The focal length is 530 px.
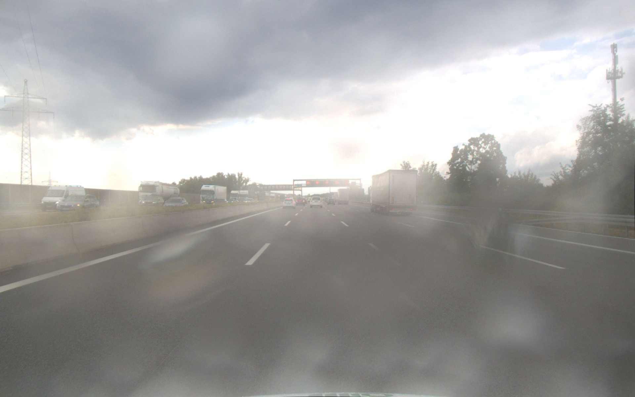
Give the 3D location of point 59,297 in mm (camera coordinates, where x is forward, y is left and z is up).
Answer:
(8223, 4052, -1499)

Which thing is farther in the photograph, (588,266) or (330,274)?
(588,266)

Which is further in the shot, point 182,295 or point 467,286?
point 467,286

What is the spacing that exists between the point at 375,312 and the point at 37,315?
4465 mm

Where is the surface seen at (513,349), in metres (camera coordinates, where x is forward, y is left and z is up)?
(5.46, -1.95, -1.50)

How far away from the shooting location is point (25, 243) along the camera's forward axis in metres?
11.9

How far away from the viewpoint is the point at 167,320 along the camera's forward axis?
260 inches

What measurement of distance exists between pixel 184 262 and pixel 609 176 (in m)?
29.9

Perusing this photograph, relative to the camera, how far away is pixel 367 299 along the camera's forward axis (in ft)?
26.5

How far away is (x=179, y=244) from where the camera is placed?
17.6 metres

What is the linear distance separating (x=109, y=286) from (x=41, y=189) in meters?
70.5

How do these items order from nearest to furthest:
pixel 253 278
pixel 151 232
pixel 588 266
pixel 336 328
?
pixel 336 328 < pixel 253 278 < pixel 588 266 < pixel 151 232

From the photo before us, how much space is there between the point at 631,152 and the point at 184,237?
27543 mm

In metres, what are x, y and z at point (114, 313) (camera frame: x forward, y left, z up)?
(7.09, 2.76, -1.50)

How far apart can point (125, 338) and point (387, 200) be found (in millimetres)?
43567

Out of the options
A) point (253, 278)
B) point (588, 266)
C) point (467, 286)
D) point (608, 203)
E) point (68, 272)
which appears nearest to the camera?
point (467, 286)

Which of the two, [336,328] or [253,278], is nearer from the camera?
[336,328]

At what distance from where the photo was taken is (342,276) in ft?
34.4

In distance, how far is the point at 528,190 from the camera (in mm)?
50244

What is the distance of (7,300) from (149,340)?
3655 millimetres

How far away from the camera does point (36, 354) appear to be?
17.2 feet

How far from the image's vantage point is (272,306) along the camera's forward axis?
7.56 meters

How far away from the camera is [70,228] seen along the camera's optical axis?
14.2 m
